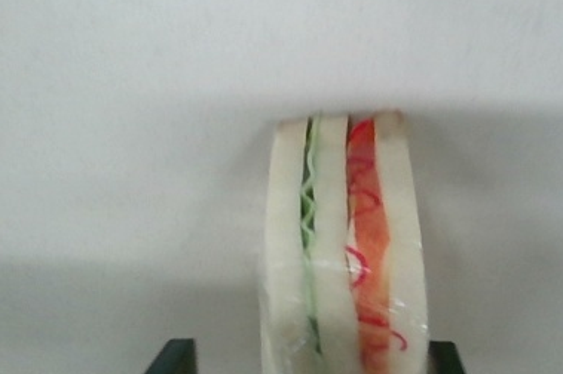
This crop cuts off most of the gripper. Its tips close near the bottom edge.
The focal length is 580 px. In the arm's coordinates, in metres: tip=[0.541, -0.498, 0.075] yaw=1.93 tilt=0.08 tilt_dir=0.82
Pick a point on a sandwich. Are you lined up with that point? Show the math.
Sandwich: pixel (346, 304)
Where the gripper would land: (314, 362)
Offset right in the picture ≈ 0.010 m
Offset up in the picture ≈ 0.021 m
Picture right, in the arm's axes = (cos(yaw), sin(yaw)) = (cos(1.93), sin(1.93)) = (-0.352, 0.936)
Picture up, in the arm's axes = (-sin(yaw), cos(yaw)) = (-0.936, -0.352)
Move = offset right × picture right + offset up × picture up = 0.010 × (-0.352, 0.936) + 0.021 × (-0.936, -0.352) = (-0.023, 0.002) m
New position = tip + move = (0.541, -0.498) + (-0.023, 0.002) = (0.518, -0.496) m
Distance to move = √((-0.023)² + 0.002²) = 0.023 m
Lined up (within 0.02 m)? 0.023 ≥ 0.02, so no
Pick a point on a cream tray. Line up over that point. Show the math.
Cream tray: pixel (101, 52)
Where the gripper would land: (314, 362)
Offset right in the picture ≈ -0.077 m
Offset up in the picture ≈ 0.085 m
Picture right, in the arm's axes = (cos(yaw), sin(yaw)) = (cos(1.93), sin(1.93)) = (-0.352, 0.936)
Picture up, in the arm's axes = (-sin(yaw), cos(yaw)) = (-0.936, -0.352)
Move = offset right × picture right + offset up × picture up = -0.077 × (-0.352, 0.936) + 0.085 × (-0.936, -0.352) = (-0.052, -0.102) m
New position = tip + move = (0.541, -0.498) + (-0.052, -0.102) = (0.489, -0.600) m
Distance to move = √((-0.052)² + (-0.102)²) = 0.114 m
Lined up to begin with (within 0.02 m)? 0.114 ≥ 0.02, so no
